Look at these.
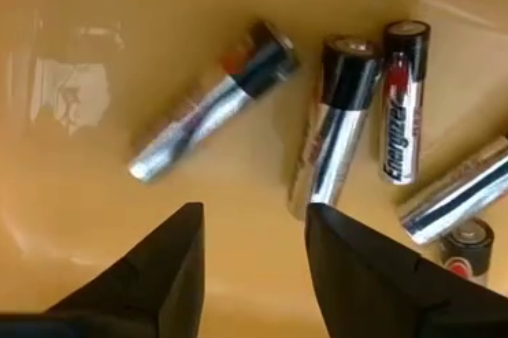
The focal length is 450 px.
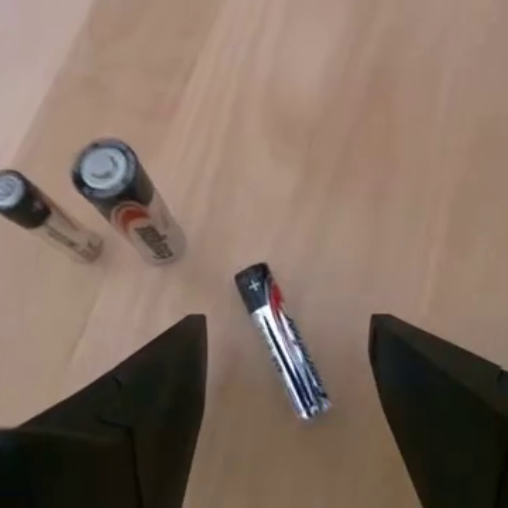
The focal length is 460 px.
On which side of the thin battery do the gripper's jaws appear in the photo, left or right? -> right
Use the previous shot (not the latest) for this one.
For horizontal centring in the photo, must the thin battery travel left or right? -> left
